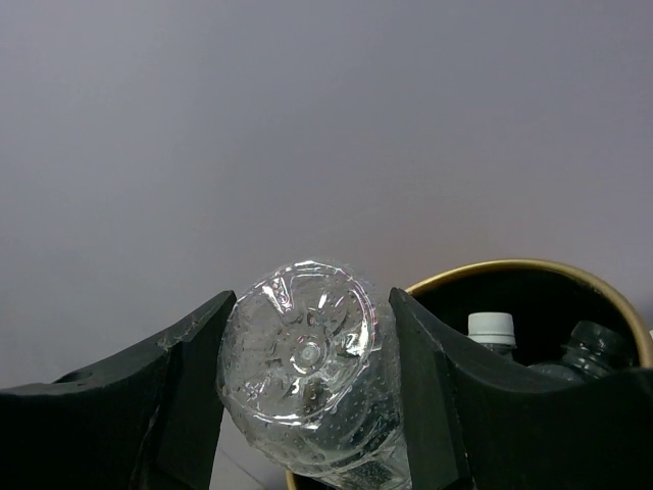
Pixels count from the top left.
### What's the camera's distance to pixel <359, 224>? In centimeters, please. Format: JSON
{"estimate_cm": 46.2}

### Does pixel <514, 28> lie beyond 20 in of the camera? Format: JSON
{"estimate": false}

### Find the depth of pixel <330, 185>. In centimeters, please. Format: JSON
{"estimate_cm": 44.8}

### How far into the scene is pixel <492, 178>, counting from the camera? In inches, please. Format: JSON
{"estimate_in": 17.4}

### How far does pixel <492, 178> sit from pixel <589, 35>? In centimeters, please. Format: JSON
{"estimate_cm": 16.1}

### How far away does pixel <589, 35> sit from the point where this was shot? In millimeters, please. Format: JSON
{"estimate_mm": 394}

